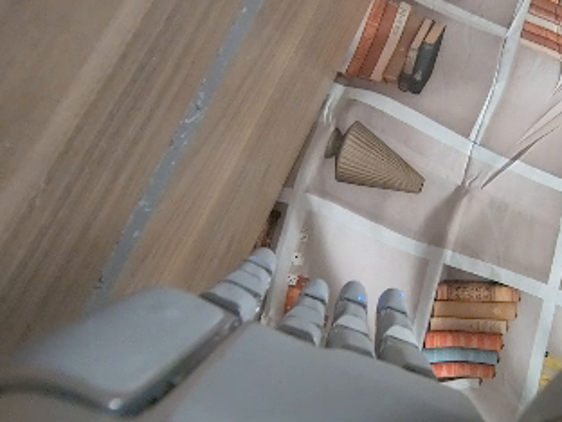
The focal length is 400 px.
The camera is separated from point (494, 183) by 50.5 centimetres.
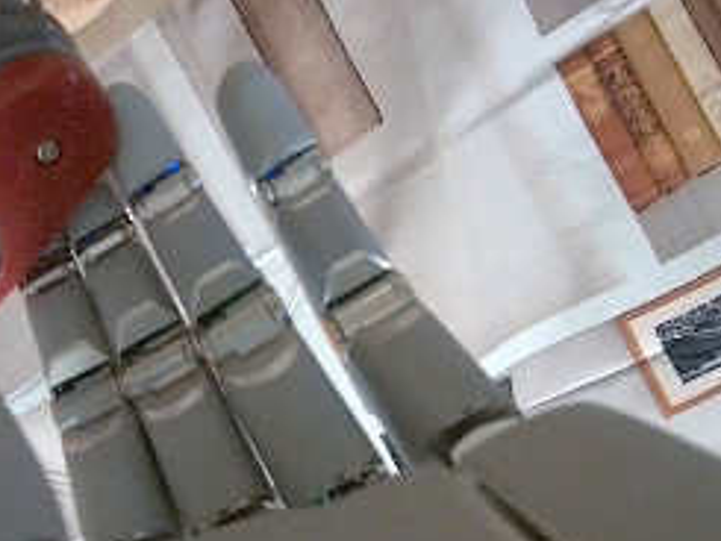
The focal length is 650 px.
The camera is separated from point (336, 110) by 50.8 centimetres.
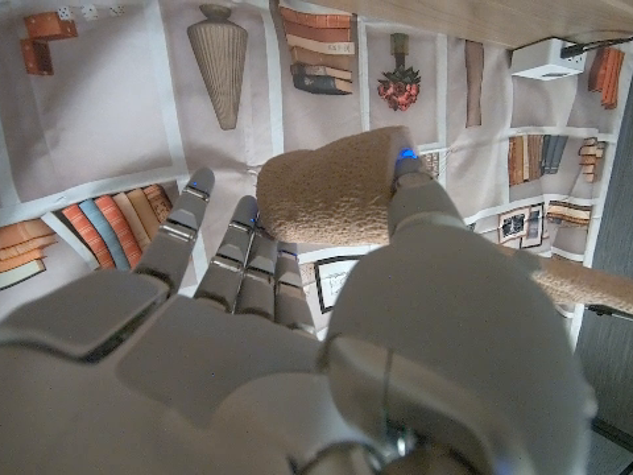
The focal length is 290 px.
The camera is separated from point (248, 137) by 43.6 centimetres.
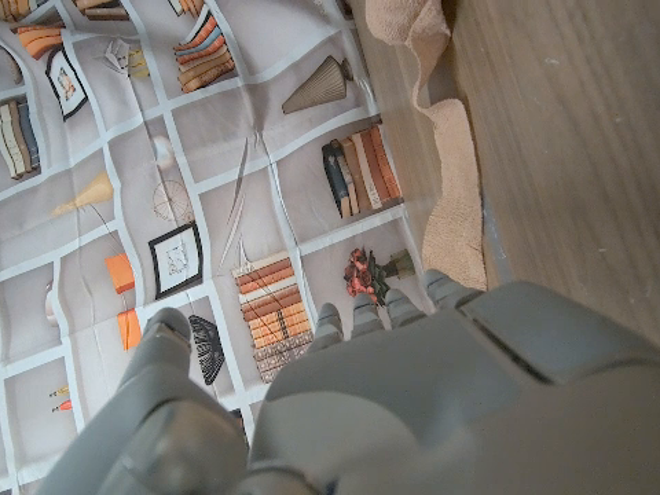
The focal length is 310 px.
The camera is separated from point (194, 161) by 55.4 centimetres.
